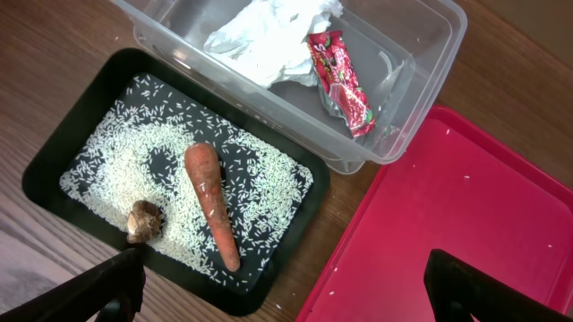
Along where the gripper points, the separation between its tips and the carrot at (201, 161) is 20.3 cm.
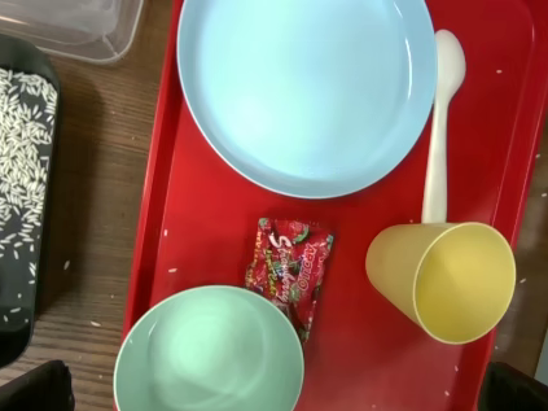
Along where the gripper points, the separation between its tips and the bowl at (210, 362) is 16.5 cm.
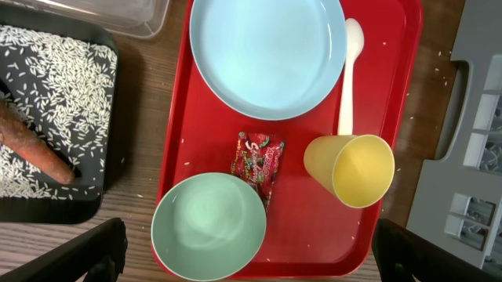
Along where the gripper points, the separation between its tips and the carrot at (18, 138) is 13.7 cm.
